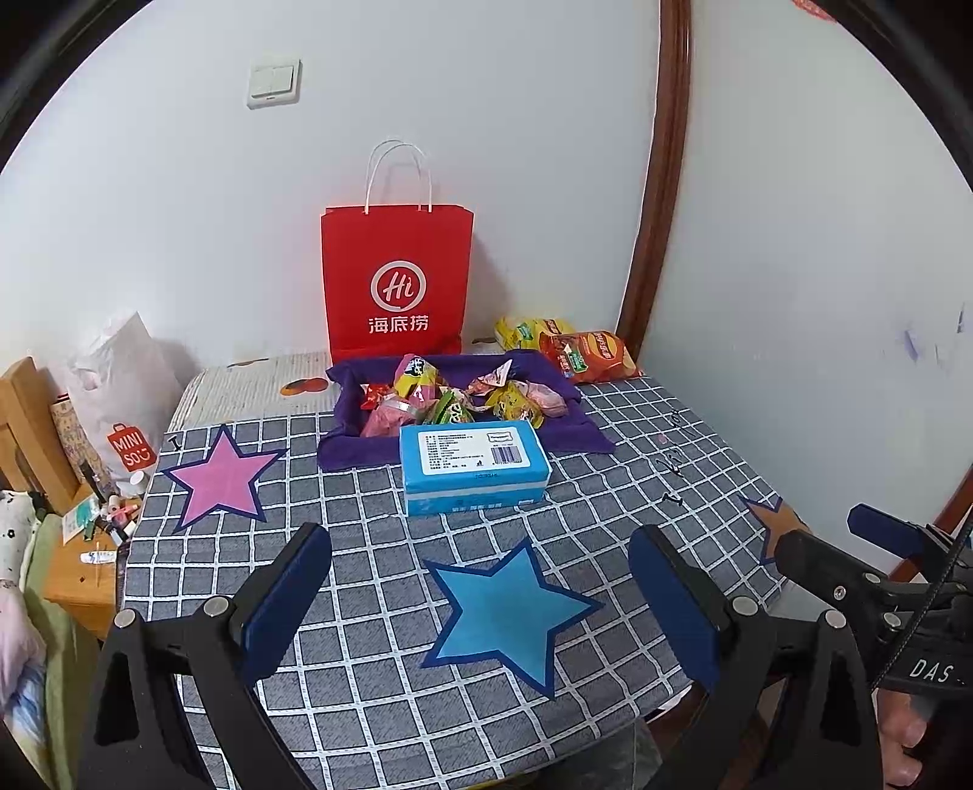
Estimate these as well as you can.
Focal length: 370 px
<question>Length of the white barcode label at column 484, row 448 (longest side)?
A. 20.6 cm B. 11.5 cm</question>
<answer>B. 11.5 cm</answer>
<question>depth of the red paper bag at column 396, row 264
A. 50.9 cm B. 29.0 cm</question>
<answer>A. 50.9 cm</answer>
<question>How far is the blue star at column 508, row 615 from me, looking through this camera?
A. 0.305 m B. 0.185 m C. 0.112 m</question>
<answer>A. 0.305 m</answer>
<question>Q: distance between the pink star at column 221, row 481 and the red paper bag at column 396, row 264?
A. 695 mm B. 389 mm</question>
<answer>B. 389 mm</answer>
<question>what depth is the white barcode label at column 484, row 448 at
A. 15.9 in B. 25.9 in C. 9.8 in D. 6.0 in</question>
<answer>A. 15.9 in</answer>
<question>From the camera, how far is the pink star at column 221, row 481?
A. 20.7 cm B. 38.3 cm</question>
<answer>B. 38.3 cm</answer>
